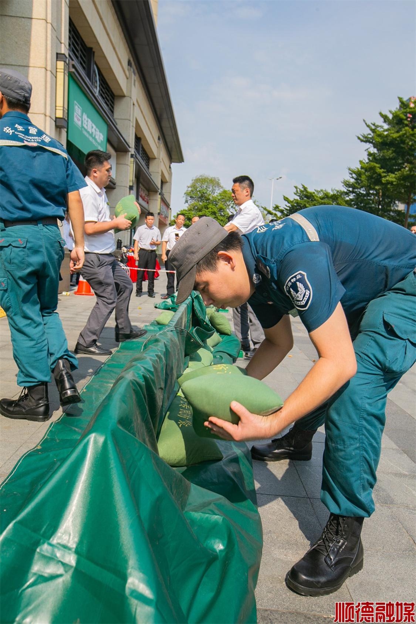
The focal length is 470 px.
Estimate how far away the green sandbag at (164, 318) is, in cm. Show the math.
Endpoints: (158, 324), (172, 311)
Physical size ≈ 21.8 cm
Size in the image = √((172 − 158)² + (324 − 311)²) = 19 px
Depth = focal length × physical size / size in the image = 470 × 21.8 / 19 = 539.3 cm
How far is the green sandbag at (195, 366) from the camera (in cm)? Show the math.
Endpoints: (185, 370), (205, 364)
Physical size ≈ 15.7 cm
Size in the image = √((205 − 185)² + (370 − 364)²) = 21 px
Depth = focal length × physical size / size in the image = 470 × 15.7 / 21 = 351.4 cm
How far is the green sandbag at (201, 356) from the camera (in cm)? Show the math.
Endpoints: (189, 358), (213, 358)
Physical size ≈ 20.2 cm
Size in the image = 213 − 189 = 24 px
Depth = focal length × physical size / size in the image = 470 × 20.2 / 24 = 395.6 cm
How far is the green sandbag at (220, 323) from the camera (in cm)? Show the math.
Endpoints: (212, 311), (227, 335)
Physical size ≈ 35.3 cm
Size in the image = √((227 − 212)² + (335 − 311)²) = 28 px
Depth = focal length × physical size / size in the image = 470 × 35.3 / 28 = 592.5 cm
